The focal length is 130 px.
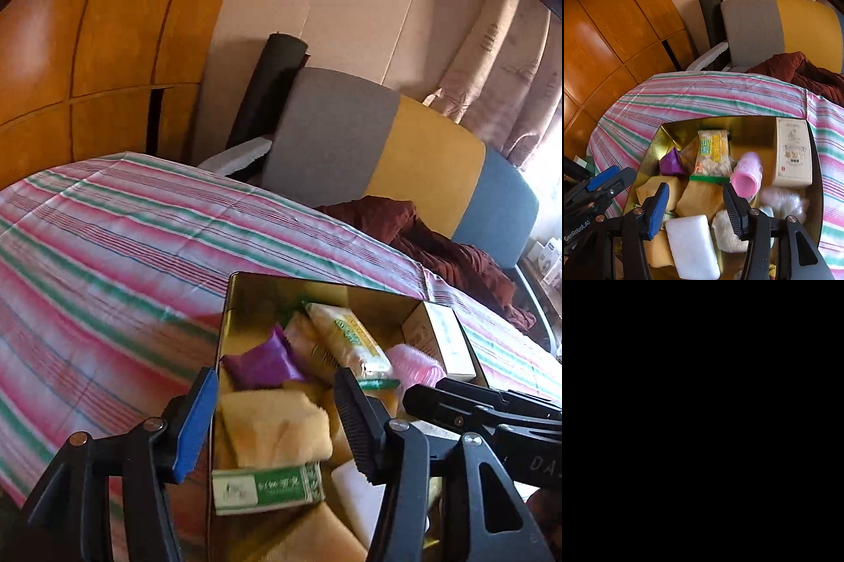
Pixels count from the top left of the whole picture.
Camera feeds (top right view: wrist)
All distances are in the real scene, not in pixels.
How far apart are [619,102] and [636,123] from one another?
36.1cm

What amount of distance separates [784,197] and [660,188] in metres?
0.140

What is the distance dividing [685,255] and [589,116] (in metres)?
0.858

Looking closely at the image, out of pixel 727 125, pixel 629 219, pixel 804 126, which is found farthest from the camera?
pixel 727 125

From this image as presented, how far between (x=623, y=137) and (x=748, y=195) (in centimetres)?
41.5

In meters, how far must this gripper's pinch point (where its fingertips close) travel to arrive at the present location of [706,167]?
0.052

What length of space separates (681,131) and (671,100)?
0.603ft

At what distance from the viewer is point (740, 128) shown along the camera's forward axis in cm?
22.6

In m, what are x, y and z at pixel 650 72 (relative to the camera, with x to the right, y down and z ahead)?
(-0.393, -0.519, 0.858)

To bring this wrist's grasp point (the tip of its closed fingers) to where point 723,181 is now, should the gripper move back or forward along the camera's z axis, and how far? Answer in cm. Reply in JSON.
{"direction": "forward", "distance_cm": 4.1}

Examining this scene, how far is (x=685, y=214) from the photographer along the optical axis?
0.508 ft

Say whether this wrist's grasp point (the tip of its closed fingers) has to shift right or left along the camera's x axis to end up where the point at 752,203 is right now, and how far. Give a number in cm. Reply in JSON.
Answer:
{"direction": "right", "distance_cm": 6.8}

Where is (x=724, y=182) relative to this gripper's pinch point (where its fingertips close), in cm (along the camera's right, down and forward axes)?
(3.5, 0.7, 4.0)

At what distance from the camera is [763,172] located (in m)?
0.190

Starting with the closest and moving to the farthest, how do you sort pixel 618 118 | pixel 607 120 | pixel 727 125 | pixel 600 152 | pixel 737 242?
pixel 737 242 < pixel 727 125 < pixel 600 152 < pixel 618 118 < pixel 607 120

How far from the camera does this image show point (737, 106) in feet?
0.970

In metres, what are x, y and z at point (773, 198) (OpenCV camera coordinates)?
(0.086, 0.068, 0.133)

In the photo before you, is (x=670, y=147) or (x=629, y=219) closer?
(x=629, y=219)

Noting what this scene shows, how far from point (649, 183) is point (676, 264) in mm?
134

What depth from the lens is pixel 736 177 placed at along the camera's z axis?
141mm

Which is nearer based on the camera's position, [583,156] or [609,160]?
[609,160]

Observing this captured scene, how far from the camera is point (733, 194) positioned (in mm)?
96

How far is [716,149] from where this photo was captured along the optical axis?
7.64 inches

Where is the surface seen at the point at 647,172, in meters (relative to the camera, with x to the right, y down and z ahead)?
(-0.105, 0.059, 0.225)

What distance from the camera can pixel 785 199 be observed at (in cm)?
12.5

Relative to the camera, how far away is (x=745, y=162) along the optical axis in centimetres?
15.1

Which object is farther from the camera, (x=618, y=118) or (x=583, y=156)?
(x=583, y=156)
